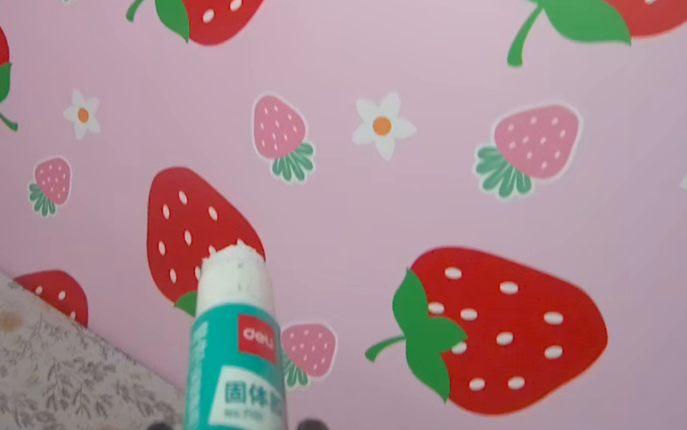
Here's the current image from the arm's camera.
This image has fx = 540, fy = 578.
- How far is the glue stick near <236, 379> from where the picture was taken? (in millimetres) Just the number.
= 87
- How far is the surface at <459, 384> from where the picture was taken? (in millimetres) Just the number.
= 616
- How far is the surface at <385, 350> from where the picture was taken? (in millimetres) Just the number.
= 624
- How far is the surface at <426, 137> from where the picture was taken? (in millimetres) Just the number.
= 549
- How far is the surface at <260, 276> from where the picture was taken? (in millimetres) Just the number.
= 107
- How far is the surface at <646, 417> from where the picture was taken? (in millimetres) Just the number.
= 589
